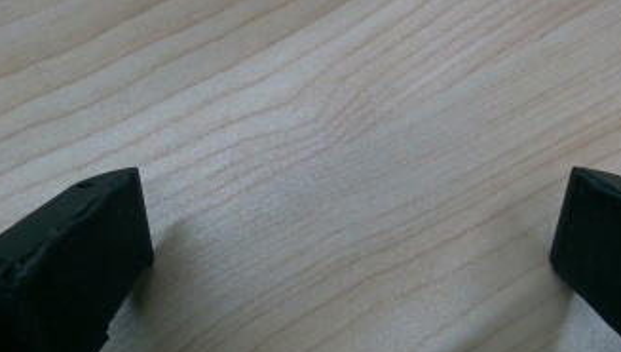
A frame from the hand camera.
(1) What's the camera depth reading for point (73,111) (centimeters)?
Solution: It's about 11.3 centimeters away.
(2) How far away does point (460,301) sit from the point where this was shot (centimeters)?
Solution: Somewhere near 9.2 centimeters.
(3) how far is it point (460,301) to point (519,293)
(in centimeters)
Solution: Best guess: 1.4 centimeters.
(4) Is it point (177,10) or point (363,214) that's closer to the camera?
Solution: Point (363,214) sits closer.
(5) What's the camera's distance to point (519,293) (centimeters)?
Solution: The camera is 9.3 centimeters from point (519,293).
